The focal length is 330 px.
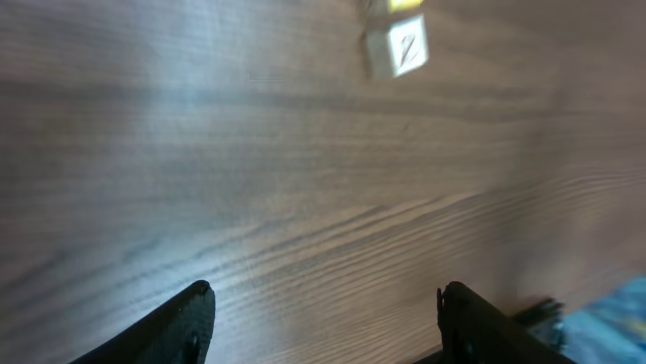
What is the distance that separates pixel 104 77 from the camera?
169 mm

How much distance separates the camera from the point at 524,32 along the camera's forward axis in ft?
1.052

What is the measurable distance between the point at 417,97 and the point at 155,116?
7.81 inches

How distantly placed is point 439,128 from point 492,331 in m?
0.253

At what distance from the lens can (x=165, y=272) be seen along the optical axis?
0.210 meters

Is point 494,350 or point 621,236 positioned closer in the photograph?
point 494,350

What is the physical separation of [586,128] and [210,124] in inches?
19.07

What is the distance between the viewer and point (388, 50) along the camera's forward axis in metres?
0.220

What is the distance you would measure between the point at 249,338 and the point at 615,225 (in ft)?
2.170

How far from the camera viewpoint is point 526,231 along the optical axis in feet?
1.399

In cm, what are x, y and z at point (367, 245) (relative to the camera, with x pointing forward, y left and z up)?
(29.2, -3.9, -5.5)

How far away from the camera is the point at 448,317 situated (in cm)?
8.9

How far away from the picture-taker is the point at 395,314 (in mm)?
337

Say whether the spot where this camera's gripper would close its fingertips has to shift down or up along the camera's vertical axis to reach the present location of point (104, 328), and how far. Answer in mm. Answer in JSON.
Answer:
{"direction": "down", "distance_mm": 56}

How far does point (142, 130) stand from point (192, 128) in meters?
0.026

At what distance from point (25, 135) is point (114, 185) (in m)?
0.045

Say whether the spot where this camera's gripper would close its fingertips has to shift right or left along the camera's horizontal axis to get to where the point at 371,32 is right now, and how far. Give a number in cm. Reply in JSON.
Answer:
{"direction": "right", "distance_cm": 3.5}

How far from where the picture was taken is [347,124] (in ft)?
0.817

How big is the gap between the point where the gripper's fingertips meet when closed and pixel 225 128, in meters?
0.143

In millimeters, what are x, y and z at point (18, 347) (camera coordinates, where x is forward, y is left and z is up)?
(181, 170, -91)

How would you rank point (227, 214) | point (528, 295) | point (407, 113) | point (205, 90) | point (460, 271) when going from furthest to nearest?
point (528, 295), point (460, 271), point (407, 113), point (227, 214), point (205, 90)

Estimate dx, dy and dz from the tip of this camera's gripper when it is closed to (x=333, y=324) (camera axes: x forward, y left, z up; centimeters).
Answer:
(20.2, -1.0, -9.5)

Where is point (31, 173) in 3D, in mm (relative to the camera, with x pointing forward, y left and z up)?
(164, 148, 5)

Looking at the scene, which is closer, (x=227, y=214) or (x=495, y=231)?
(x=227, y=214)

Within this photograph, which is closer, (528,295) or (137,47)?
(137,47)

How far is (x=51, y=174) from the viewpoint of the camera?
0.168 meters

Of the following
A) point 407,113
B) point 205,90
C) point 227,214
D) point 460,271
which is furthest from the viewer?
point 460,271
